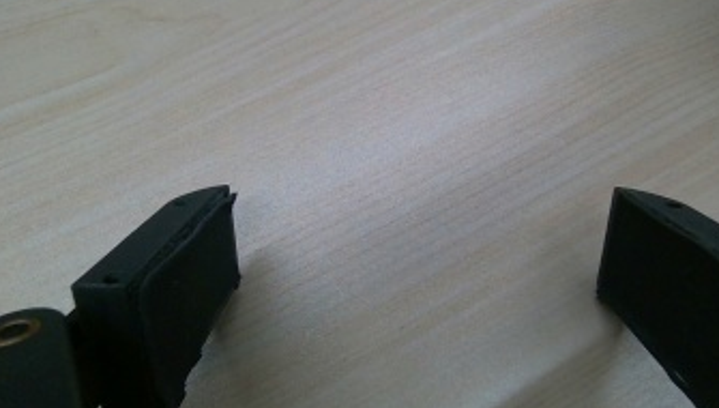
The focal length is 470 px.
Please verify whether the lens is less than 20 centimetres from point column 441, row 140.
yes
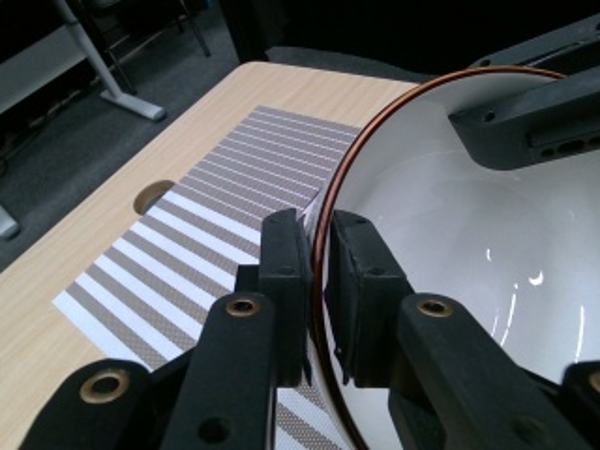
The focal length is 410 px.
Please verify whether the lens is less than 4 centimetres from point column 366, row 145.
no
